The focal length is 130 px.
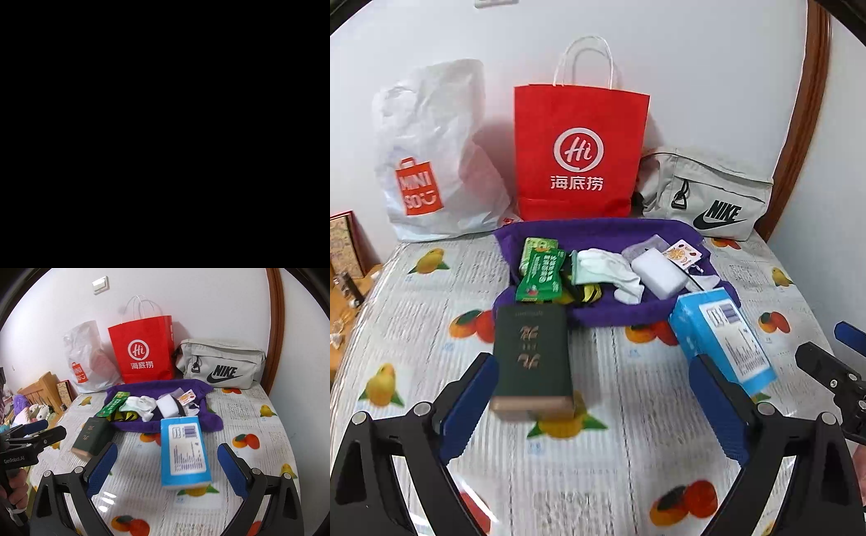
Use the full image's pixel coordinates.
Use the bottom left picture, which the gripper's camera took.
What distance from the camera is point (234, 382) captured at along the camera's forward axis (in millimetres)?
435

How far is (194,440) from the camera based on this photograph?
9.72 inches

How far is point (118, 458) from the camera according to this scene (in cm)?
29.4

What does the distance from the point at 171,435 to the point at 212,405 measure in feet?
0.685

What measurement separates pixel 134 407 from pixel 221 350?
0.361 metres

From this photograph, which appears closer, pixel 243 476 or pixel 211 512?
pixel 243 476

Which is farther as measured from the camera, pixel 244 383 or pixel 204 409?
pixel 244 383

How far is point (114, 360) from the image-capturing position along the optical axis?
57.0 cm

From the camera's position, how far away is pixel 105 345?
0.543 metres

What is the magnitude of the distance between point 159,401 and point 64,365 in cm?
80.5

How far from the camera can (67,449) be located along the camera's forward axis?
1.019 ft

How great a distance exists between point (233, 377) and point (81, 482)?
50.0 cm

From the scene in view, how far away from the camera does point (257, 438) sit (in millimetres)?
283

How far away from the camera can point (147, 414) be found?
352 mm

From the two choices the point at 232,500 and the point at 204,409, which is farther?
the point at 204,409

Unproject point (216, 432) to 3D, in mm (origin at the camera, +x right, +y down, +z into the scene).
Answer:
(134, 66, 325)

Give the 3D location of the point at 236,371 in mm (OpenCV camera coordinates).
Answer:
(253, -136, 407)
